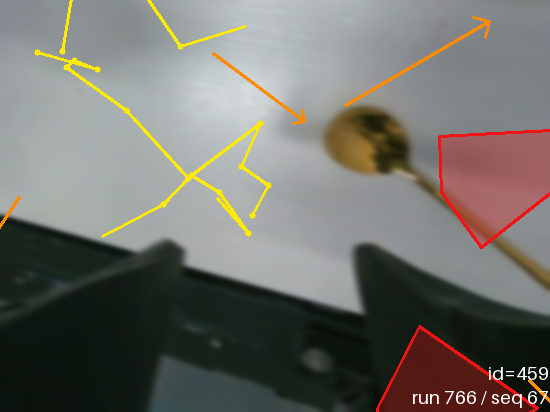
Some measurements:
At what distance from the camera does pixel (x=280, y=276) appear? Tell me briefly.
11.0 inches.

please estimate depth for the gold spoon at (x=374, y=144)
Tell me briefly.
Close to 7.7 inches.

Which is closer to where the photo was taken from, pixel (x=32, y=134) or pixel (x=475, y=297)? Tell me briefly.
I'd say pixel (x=475, y=297).

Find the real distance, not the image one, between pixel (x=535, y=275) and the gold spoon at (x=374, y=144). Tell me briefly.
It's about 5.5 inches.

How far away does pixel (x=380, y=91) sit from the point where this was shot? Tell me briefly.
7.5 inches, roughly.

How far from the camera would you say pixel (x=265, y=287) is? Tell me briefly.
I'd estimate 11.4 inches.

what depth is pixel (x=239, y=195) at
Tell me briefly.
9.9 inches or so.

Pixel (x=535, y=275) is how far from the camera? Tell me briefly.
Its depth is about 8.5 inches.

